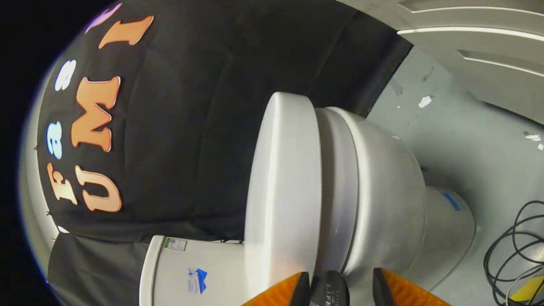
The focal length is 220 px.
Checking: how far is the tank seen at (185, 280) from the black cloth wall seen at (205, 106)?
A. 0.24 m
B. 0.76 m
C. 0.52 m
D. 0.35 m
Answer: B
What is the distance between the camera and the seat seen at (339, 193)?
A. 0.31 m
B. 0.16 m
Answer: B
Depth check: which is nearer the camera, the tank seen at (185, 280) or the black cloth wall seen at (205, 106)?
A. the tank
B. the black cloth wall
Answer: A
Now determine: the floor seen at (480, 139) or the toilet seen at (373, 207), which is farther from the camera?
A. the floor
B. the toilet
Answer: A
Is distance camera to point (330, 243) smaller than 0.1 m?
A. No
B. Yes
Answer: A
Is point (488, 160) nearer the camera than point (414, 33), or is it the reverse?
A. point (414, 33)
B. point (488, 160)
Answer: A
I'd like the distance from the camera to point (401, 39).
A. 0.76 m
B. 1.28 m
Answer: A
